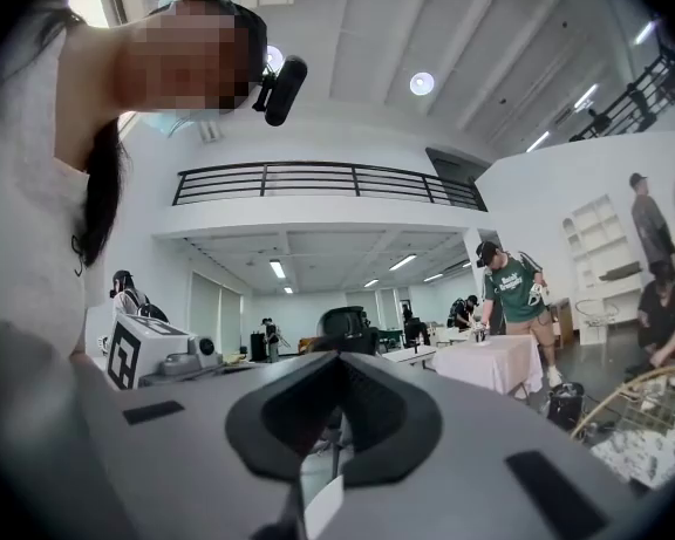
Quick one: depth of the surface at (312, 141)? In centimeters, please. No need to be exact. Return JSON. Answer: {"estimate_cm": 315}
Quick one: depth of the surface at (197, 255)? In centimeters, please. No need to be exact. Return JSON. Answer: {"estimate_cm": 331}
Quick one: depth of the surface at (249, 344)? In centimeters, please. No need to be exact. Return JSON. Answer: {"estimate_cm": 508}
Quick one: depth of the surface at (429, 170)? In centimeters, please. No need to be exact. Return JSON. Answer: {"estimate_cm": 341}
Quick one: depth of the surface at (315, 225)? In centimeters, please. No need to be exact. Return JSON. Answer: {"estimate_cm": 255}
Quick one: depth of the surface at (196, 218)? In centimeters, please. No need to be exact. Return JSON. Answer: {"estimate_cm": 227}
